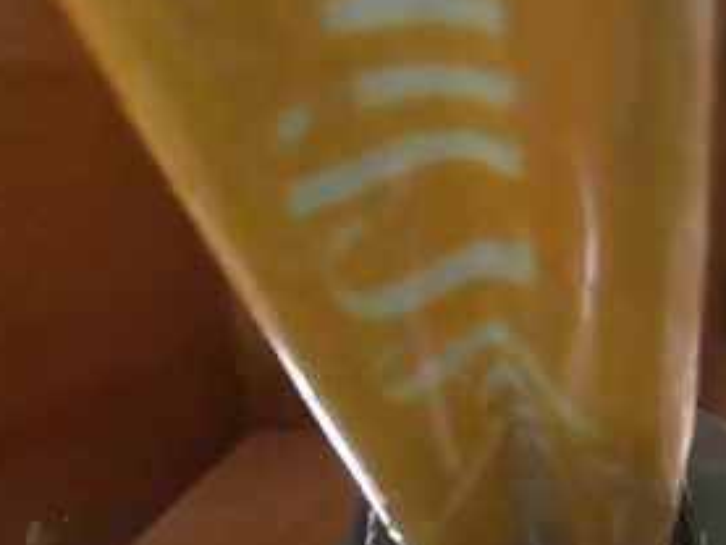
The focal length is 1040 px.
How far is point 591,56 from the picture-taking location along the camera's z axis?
2.37 inches

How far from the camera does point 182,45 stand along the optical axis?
0.059m

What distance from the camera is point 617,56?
6.0 centimetres

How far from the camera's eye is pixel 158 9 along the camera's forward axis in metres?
0.058
